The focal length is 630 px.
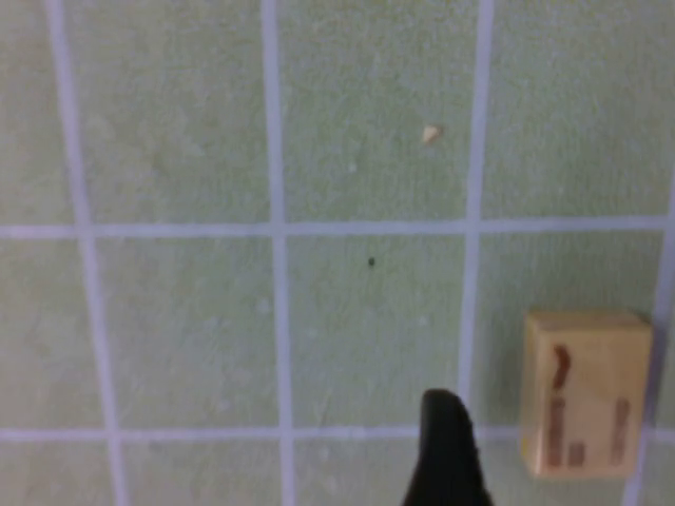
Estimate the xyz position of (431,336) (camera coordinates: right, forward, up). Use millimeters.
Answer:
(24, 146, -18)

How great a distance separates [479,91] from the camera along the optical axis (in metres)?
0.127

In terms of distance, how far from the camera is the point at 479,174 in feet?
0.436

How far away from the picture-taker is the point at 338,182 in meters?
0.134

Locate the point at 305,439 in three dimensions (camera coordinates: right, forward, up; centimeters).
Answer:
(-0.6, 15.6, -4.4)

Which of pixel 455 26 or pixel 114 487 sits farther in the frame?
pixel 114 487

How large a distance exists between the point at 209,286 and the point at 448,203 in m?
0.056

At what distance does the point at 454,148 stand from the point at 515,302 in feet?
0.125

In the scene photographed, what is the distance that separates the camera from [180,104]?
0.129 meters

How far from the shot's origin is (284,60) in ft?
0.414

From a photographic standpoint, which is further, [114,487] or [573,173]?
[114,487]

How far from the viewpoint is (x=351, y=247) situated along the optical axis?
0.139 meters

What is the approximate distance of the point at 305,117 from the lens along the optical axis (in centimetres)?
13.0

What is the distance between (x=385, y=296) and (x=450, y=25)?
0.058 m

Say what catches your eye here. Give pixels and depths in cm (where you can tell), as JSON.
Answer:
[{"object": "eraser", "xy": [585, 391]}, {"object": "small crumb", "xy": [429, 133], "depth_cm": 13.0}]

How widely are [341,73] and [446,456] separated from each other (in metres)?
0.076

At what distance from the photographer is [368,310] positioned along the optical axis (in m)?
0.144
